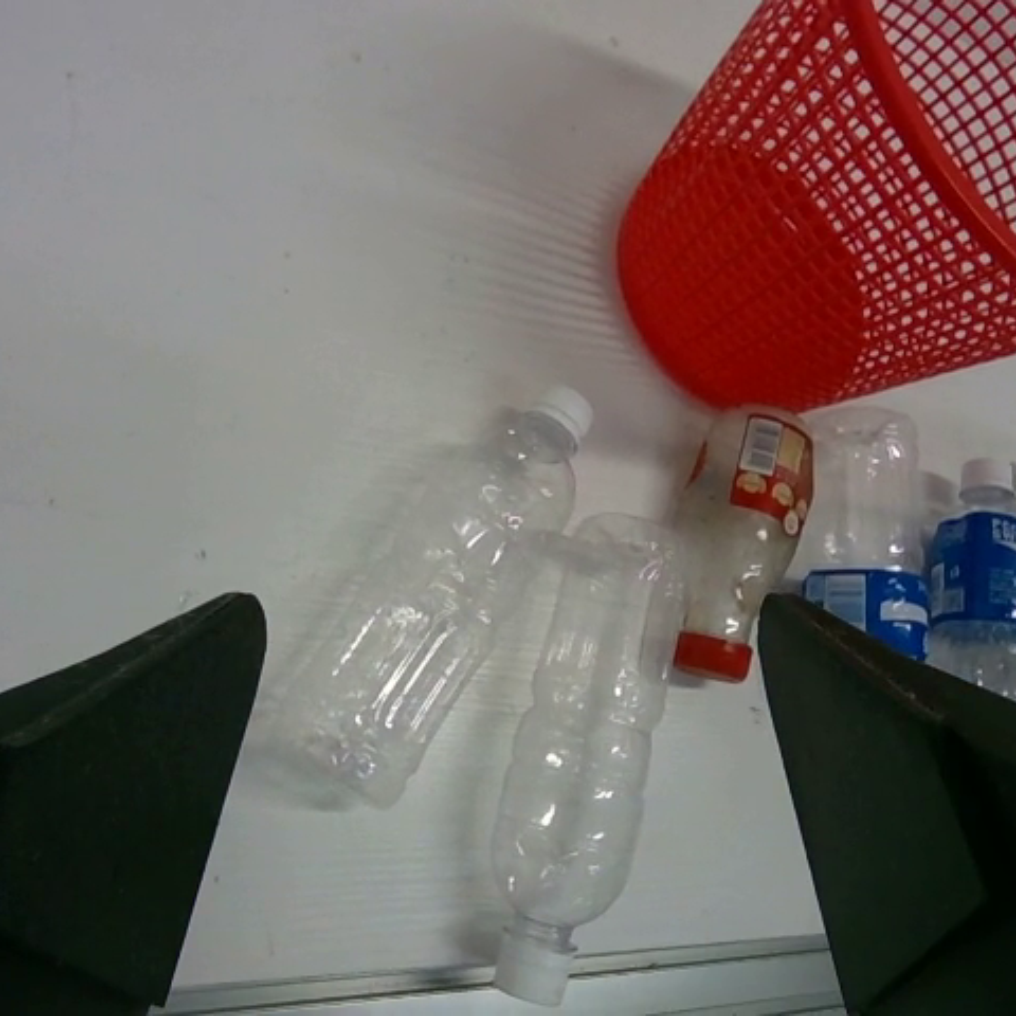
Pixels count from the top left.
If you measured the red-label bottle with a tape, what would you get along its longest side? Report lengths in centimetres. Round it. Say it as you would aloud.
fifteen centimetres

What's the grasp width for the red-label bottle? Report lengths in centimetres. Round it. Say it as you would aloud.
seven centimetres

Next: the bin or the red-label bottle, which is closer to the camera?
the bin

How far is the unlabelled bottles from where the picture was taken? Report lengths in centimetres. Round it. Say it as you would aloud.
thirty-eight centimetres

